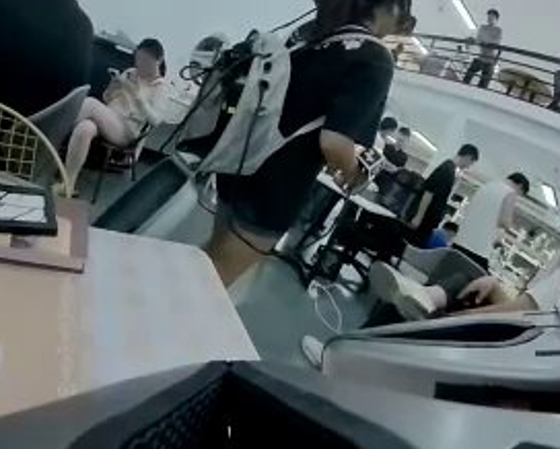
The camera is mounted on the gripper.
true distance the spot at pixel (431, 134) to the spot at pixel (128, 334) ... 4.96 metres
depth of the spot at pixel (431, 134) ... 4.40 metres
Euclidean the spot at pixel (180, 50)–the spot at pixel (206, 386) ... 3.24 metres
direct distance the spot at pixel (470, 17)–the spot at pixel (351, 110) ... 5.16 metres
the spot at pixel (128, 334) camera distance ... 0.34 metres
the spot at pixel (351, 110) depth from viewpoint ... 0.77 metres
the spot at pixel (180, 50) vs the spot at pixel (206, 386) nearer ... the spot at pixel (206, 386)
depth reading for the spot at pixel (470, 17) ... 4.00 metres
